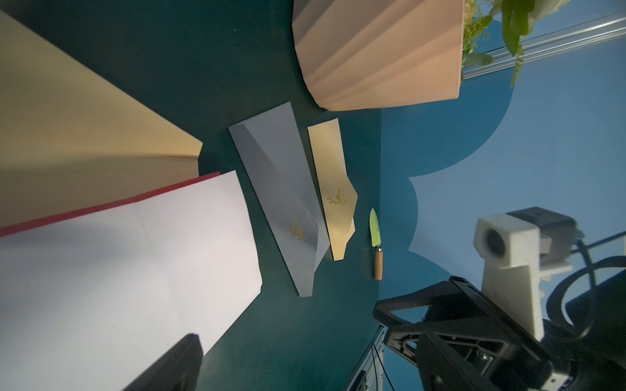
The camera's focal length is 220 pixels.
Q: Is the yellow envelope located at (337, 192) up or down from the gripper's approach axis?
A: down
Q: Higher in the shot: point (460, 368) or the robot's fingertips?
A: the robot's fingertips
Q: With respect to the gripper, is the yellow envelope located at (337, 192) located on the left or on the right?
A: right
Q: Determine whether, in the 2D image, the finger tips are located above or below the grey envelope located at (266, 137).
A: below
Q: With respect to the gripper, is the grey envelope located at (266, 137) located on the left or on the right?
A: left
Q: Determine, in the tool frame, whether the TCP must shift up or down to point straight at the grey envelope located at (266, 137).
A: up
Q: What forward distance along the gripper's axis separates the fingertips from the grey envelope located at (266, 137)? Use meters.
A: 0.184 meters
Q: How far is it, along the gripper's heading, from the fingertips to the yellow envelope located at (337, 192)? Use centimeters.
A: 25.5 centimeters
